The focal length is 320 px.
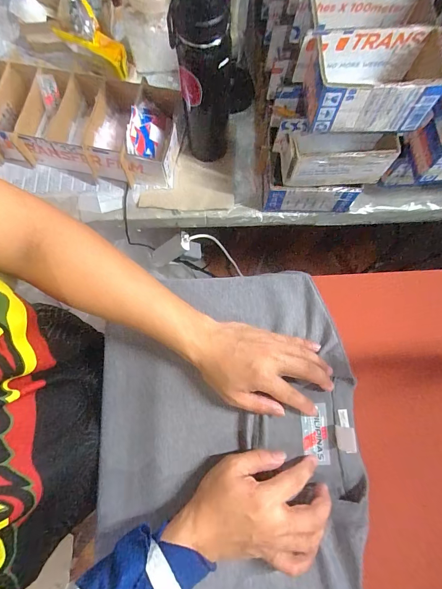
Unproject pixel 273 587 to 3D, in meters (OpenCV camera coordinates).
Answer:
(0.056, 0.312, 0.333)

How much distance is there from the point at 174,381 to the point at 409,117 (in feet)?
1.503

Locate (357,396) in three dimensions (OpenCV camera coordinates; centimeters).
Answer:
(17.1, 13.0, 40.1)

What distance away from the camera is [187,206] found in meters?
0.601

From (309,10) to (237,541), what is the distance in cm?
63.5

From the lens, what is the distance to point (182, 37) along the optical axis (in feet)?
1.361

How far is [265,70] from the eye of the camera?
1.946 ft

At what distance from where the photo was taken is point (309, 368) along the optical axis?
354mm

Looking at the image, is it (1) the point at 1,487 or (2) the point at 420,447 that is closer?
(1) the point at 1,487

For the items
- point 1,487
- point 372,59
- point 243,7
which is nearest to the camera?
point 1,487

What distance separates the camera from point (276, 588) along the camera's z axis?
0.333 meters

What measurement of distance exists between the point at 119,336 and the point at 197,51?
389 millimetres

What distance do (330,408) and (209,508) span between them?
175 millimetres

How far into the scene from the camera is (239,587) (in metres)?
0.332

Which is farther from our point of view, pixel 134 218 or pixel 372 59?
pixel 134 218

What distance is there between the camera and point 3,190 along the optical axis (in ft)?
0.872

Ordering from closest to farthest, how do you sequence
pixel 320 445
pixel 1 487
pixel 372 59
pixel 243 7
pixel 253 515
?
pixel 1 487 < pixel 253 515 < pixel 320 445 < pixel 372 59 < pixel 243 7

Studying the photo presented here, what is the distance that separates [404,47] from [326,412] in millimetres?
487

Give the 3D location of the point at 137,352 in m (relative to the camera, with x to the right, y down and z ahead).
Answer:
(-0.108, 0.075, 0.403)

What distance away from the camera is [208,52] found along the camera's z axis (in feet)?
1.375

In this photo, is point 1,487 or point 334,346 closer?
point 1,487

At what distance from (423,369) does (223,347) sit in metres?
0.259

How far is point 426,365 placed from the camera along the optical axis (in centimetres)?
40.4
